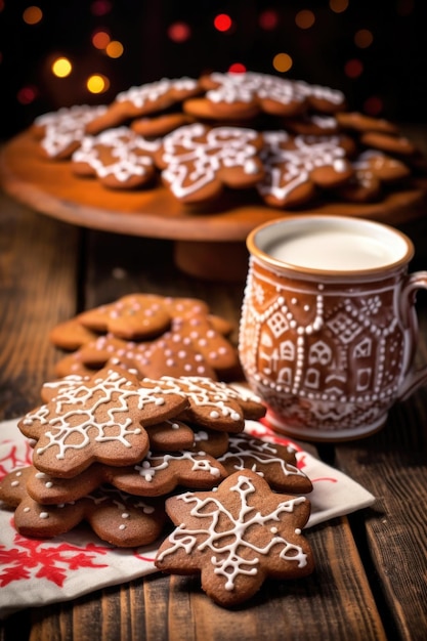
<question>Quick question, how long is the snowflake-shaped gingerbread cookie seen at (132, 476)? Tell me briefly.</question>
<answer>It's 0.082 m long.</answer>
<question>Can you estimate how long the stack of gingerbread cookie seen at (148, 338) is? Tell me briefly.</question>
<answer>My estimate is 0.096 m.</answer>
